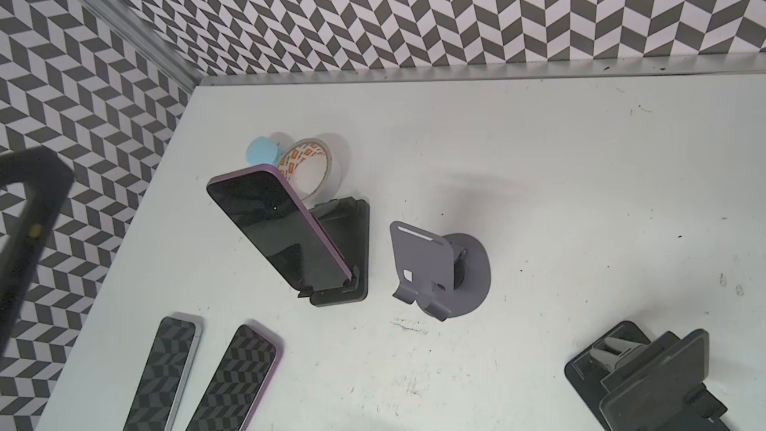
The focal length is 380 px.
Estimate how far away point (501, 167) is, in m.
0.416
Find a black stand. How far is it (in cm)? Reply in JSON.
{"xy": [637, 380], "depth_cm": 20.9}
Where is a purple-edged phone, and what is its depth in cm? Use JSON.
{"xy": [254, 196], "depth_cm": 31.6}
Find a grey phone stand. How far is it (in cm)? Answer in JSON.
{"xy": [443, 271], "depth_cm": 31.4}
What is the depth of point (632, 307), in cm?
32.9
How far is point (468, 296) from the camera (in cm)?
38.0
